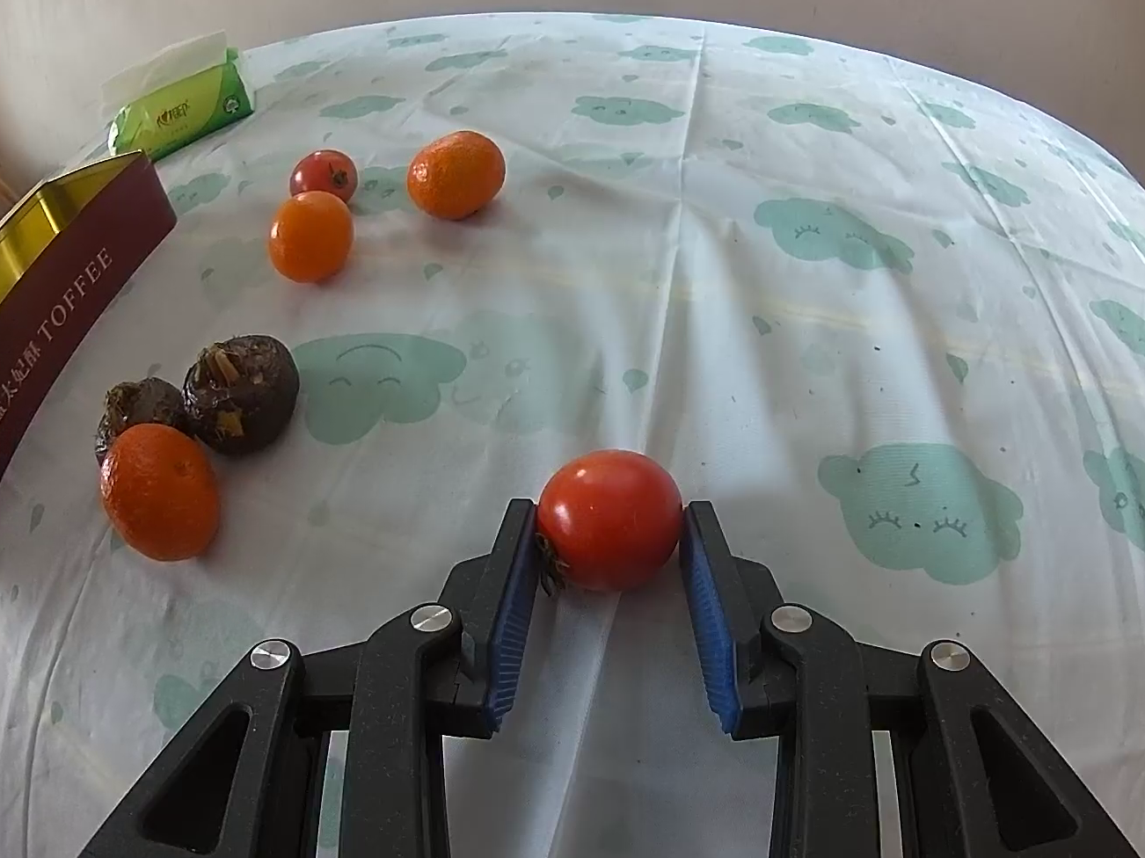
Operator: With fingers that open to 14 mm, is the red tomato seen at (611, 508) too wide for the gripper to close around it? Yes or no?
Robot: Yes.
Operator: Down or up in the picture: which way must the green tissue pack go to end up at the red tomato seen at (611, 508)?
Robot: Down.
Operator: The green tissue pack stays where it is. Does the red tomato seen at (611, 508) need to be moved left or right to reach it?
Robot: Left.
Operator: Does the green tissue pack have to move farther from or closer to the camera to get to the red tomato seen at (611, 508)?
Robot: Closer.
